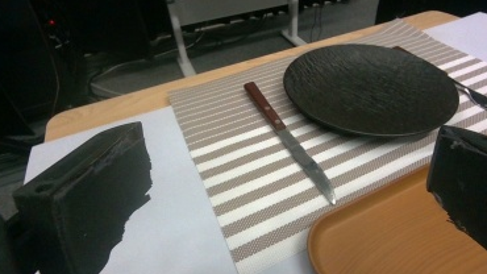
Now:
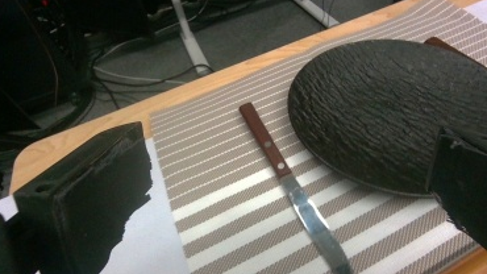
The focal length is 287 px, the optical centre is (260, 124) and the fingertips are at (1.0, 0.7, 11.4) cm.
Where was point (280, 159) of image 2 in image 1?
[277, 118]
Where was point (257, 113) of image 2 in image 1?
[258, 89]
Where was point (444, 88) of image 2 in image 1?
[402, 77]
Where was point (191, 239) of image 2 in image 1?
[206, 168]
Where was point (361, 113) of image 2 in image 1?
[339, 92]
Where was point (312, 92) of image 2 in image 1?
[302, 76]
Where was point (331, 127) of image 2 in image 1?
[317, 98]
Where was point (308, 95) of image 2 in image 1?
[299, 78]
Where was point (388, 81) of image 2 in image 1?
[361, 72]
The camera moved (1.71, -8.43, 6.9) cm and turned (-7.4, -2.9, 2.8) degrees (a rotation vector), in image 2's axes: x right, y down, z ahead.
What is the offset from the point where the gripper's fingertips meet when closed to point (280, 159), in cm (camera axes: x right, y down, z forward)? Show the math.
Match in image 1: (277, 118)
Lens distortion: small
Without the rotation = (277, 118) rotated by (7.4, 2.9, -2.8) degrees = (291, 79)
Disparity in y = 79 - 159 = -80 px
Pixels from centre = 79 - 124 = -45 px
Depth = (focal length * move down - pixels from centre * move ahead) / disparity = (287 * (-8.43) - (-45) * 6.9) / (-80) = (-2419.41 - (-310.5)) / (-80) = -2108.91 / (-80) = 26.4 cm
Right of the camera = (x - centre x) * depth / focal length = (280 - 260) * 26.4 / 287 = 1.8 cm
Down from the camera = (y - centre y) * depth / focal length = (159 - 124) * 26.4 / 287 = 3.2 cm
Offset = (right, down, depth) - fingertips = (1.8, 3.2, 26.4) - (1.0, 0.7, 11.4) = (0.8, 2.5, 15.0) cm
Between the fingers? no
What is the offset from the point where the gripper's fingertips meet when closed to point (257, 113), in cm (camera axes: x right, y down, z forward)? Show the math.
Match in image 1: (258, 89)
Lens distortion: small
Without the rotation = (258, 89) rotated by (7.4, 2.9, -2.8) degrees = (270, 50)
Disparity in y = 50 - 113 = -63 px
Pixels from centre = 50 - 124 = -74 px
Depth = (focal length * move down - pixels from centre * move ahead) / disparity = (287 * (-8.43) - (-74) * 6.9) / (-63) = (-2419.41 - (-510.6)) / (-63) = -1908.81 / (-63) = 30.3 cm
Right of the camera = (x - centre x) * depth / focal length = (257 - 260) * 30.3 / 287 = -0.3 cm
Down from the camera = (y - centre y) * depth / focal length = (113 - 124) * 30.3 / 287 = -1.2 cm
Offset = (right, down, depth) - fingertips = (-0.3, -1.2, 30.3) - (1.0, 0.7, 11.4) = (-1.3, -1.9, 18.9) cm
Between the fingers? no
